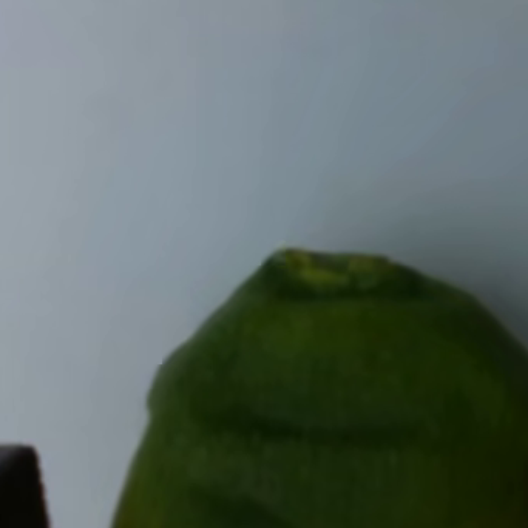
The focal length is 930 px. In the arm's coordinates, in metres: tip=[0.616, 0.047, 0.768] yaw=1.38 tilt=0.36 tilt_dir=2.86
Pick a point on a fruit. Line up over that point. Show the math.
Fruit: pixel (354, 426)
Spot straight below the gripper: (418, 485)
Offset right in the picture ≈ -0.008 m
Offset up in the picture ≈ 0.011 m
Picture right, in the arm's axes = (cos(yaw), sin(yaw)) = (cos(1.38), sin(1.38)) = (0.190, 0.982)
Picture up, in the arm's axes = (-sin(yaw), cos(yaw)) = (-0.982, 0.190)
Move = offset right · picture right + offset up · picture up = -0.008 · (0.190, 0.982) + 0.011 · (-0.982, 0.190) = (-0.012, -0.006) m
Goal = tip + move = (0.616, 0.047) + (-0.012, -0.006) = (0.604, 0.041) m
Distance to move = √((-0.012)² + (-0.006)²) = 0.013 m
Lined up before the move (within 0.02 m)? 0.013 < 0.02, so yes
